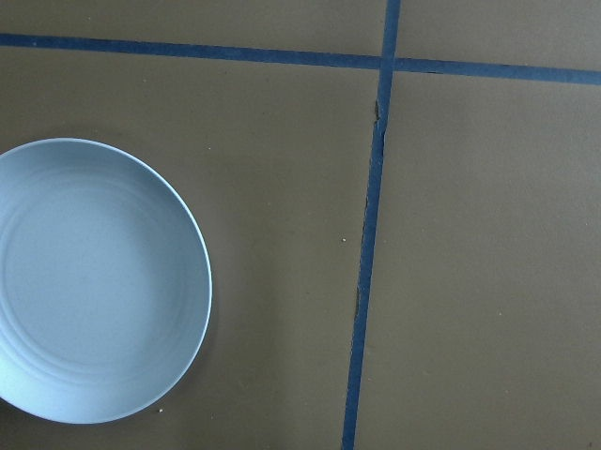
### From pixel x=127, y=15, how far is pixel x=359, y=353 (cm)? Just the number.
33.5

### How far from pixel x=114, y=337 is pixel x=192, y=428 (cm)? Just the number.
10.4

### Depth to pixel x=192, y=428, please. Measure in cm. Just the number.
37.4

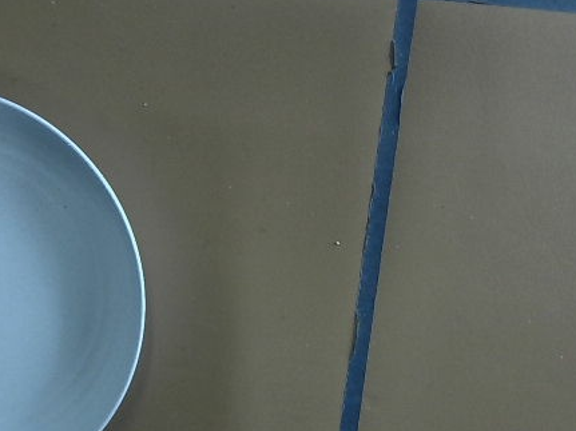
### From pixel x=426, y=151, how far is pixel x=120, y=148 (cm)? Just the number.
17.0

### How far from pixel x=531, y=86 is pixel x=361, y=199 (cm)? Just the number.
10.8

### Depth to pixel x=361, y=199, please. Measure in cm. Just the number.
34.5

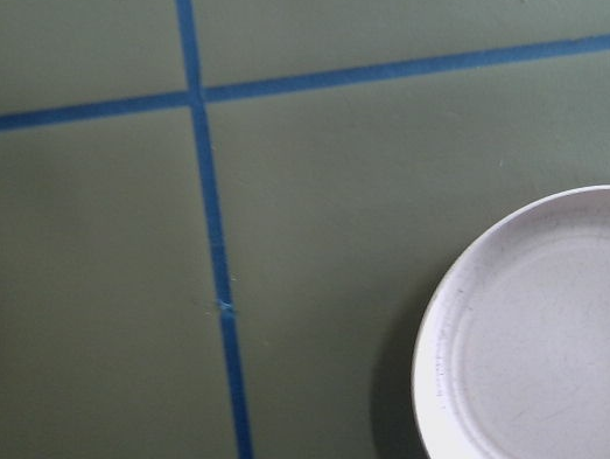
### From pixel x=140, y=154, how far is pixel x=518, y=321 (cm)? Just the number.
26.0

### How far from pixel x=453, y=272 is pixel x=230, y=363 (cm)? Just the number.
15.1

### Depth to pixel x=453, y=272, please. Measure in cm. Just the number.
32.0

